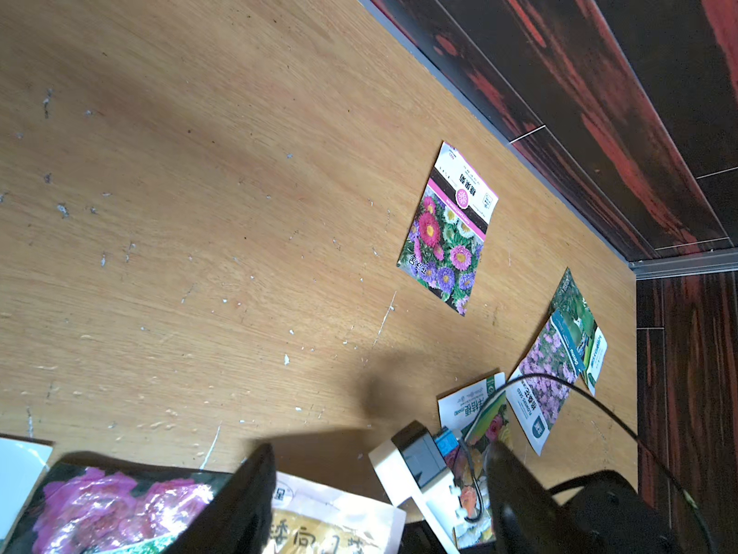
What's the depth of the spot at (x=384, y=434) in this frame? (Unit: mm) 295
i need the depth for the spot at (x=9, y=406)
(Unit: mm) 172
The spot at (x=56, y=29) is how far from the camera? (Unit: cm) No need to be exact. 20
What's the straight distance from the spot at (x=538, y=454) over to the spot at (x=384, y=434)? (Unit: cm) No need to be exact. 27
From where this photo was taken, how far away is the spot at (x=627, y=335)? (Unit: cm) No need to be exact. 64
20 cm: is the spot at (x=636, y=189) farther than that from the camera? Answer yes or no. Yes.
